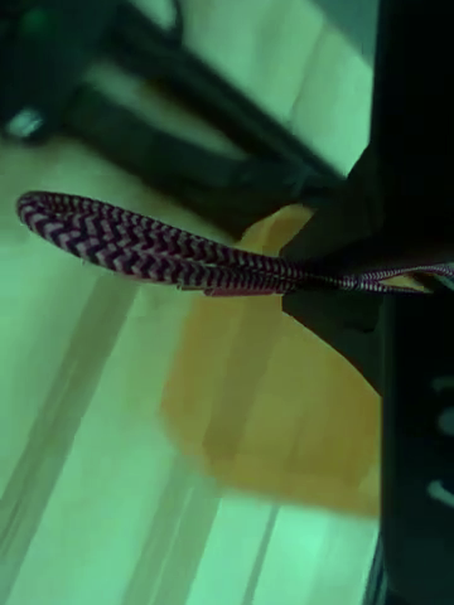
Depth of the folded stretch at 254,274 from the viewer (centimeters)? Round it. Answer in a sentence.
From the lens, the folded stretch at 254,274 is about 10 cm away.
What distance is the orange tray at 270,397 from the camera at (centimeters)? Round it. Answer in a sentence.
The distance between the camera and the orange tray at 270,397 comes out to 27 cm.
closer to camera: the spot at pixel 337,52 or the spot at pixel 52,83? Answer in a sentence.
Between the spot at pixel 337,52 and the spot at pixel 52,83, the one closer to the camera is the spot at pixel 52,83.
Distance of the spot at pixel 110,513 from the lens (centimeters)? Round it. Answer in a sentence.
From where the picture was taken, the spot at pixel 110,513 is about 22 cm away.
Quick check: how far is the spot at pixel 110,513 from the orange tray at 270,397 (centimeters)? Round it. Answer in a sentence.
Going straight from the spot at pixel 110,513 to the orange tray at 270,397 covers 12 cm.
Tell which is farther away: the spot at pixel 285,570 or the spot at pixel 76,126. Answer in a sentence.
Measured from the camera, the farther of the spot at pixel 285,570 and the spot at pixel 76,126 is the spot at pixel 285,570.
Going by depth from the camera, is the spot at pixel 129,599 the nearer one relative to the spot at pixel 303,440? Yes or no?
Yes
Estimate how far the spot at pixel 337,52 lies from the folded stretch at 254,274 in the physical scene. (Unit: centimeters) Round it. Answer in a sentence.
The estimated distance from the spot at pixel 337,52 to the folded stretch at 254,274 is 29 cm.
